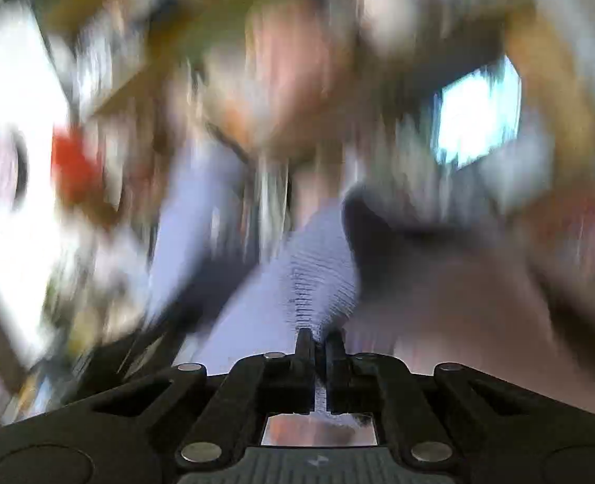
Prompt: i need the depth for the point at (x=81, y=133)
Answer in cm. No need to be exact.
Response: 80 cm.

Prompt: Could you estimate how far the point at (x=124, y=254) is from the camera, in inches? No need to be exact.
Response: 35 in.

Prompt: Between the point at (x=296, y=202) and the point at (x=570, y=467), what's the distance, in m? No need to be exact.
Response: 0.65 m.

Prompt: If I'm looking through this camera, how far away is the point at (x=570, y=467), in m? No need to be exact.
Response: 0.04 m.

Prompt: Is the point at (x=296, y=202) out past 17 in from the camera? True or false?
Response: True.

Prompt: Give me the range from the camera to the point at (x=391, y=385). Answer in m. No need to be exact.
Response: 0.08 m.

